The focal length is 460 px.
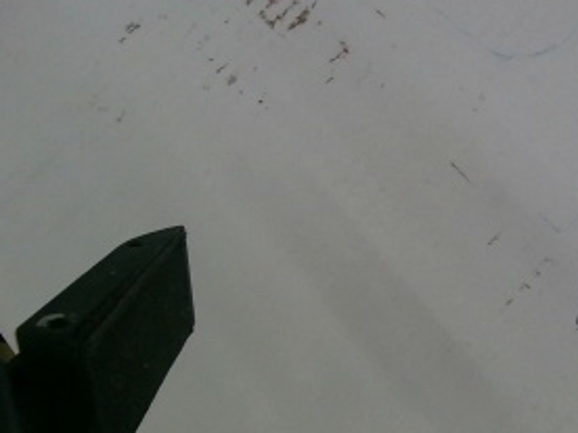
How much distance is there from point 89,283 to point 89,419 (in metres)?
0.021

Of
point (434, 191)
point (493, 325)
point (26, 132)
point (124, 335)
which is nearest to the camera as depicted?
point (124, 335)

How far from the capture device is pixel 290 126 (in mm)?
258

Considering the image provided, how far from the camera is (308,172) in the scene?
0.250 meters

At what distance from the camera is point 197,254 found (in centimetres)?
25.1

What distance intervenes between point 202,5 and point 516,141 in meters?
0.203

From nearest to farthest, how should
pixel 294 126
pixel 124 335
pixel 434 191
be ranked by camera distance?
pixel 124 335 < pixel 434 191 < pixel 294 126

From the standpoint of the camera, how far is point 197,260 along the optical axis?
25.0cm

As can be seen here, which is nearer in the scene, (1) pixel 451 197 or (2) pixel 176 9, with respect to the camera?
(1) pixel 451 197

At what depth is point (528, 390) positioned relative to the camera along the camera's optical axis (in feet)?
0.670

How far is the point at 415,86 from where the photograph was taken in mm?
250

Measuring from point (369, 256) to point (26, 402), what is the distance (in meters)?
0.185

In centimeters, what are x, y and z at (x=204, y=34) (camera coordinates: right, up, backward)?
(-5.0, 11.0, -28.2)

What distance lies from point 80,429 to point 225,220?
187 millimetres

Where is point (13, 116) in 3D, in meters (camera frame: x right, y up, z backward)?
(-0.163, 0.060, -0.292)

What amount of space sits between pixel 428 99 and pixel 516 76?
0.051 m

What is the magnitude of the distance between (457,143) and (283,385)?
6.14 inches

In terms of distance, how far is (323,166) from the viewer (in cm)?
24.9

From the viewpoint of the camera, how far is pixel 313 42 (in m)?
0.268

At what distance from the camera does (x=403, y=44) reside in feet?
0.844

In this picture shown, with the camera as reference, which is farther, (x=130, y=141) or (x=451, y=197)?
(x=130, y=141)

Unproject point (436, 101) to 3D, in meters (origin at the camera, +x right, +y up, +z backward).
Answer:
(0.082, 0.064, -0.246)

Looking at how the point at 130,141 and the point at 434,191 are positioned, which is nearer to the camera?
the point at 434,191
